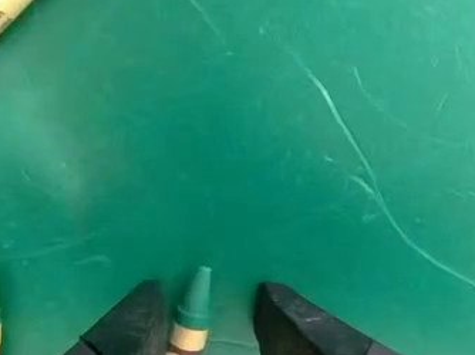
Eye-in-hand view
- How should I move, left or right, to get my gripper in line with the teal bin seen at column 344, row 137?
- right
